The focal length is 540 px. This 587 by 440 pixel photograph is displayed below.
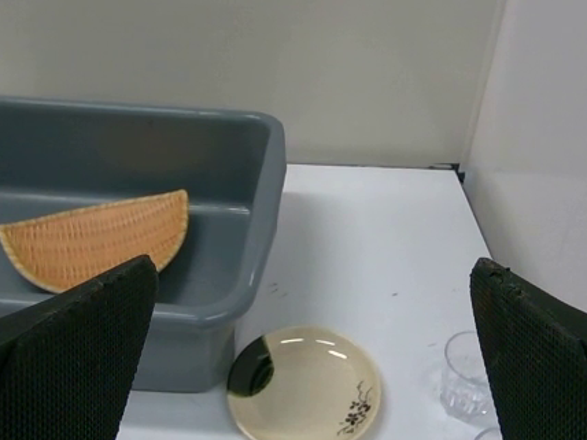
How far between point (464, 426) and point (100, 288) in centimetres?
48.4

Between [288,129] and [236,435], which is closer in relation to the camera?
[236,435]

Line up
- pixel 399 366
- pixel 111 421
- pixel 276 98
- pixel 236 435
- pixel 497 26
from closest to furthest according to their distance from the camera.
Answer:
1. pixel 111 421
2. pixel 236 435
3. pixel 399 366
4. pixel 497 26
5. pixel 276 98

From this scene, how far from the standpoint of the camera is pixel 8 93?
0.842 m

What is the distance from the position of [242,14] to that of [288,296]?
396 millimetres

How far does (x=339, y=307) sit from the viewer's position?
635 mm

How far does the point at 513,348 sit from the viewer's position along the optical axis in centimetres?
11.1

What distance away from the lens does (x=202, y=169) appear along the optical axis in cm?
74.2

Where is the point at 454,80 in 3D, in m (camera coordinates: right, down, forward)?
(0.244, -0.212, 0.792)

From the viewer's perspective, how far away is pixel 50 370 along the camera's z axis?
9.9 centimetres

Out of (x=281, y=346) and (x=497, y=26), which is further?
(x=497, y=26)

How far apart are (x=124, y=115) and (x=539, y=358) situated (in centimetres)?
68.3

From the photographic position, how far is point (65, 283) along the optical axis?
2.071 feet

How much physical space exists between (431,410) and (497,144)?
400mm

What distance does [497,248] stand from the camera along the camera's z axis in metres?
0.749

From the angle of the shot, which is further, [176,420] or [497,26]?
[497,26]

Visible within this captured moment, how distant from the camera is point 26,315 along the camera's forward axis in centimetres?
10.4

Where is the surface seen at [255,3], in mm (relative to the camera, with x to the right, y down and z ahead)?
(-51, -298, 734)

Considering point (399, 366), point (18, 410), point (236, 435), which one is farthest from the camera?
point (399, 366)

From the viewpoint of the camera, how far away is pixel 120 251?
2.188ft

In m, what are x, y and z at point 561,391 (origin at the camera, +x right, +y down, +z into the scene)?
(0.045, 0.029, 0.088)

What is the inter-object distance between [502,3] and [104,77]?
58.6cm

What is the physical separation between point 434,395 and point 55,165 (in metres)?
0.576
